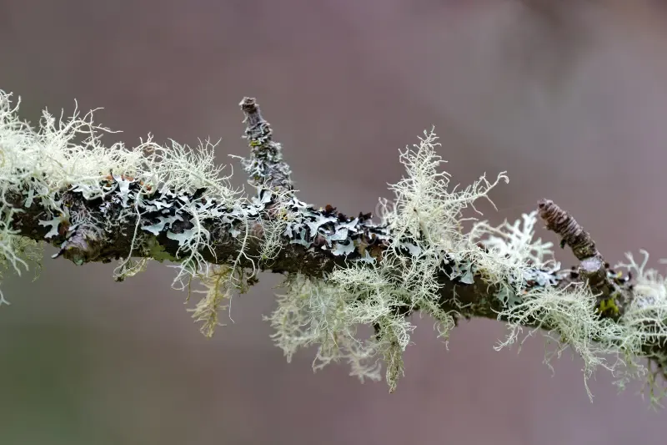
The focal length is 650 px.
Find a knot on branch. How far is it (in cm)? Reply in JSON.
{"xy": [263, 151], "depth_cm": 15.8}
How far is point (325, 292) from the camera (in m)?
0.156
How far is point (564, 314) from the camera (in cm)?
16.5
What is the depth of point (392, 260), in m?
0.152
